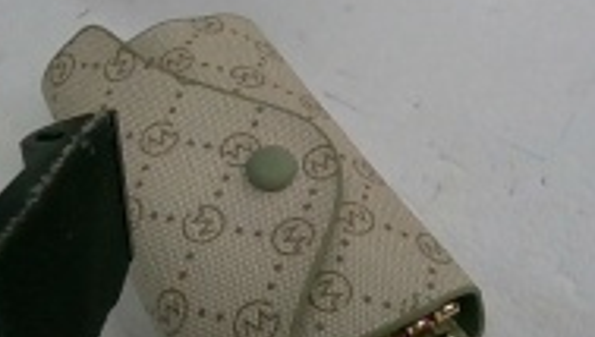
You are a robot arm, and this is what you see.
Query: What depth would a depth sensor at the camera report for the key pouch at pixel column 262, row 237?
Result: About 12.7 cm.
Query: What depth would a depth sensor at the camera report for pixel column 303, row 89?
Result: About 16.6 cm.
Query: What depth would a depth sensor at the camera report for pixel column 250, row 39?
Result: About 17.6 cm.
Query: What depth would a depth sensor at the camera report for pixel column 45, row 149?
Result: About 9.2 cm.
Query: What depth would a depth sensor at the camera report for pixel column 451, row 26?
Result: About 22.5 cm.
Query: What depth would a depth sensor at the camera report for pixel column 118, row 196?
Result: About 10.4 cm.
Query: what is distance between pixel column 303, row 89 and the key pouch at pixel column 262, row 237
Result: I'd say 5.0 cm.
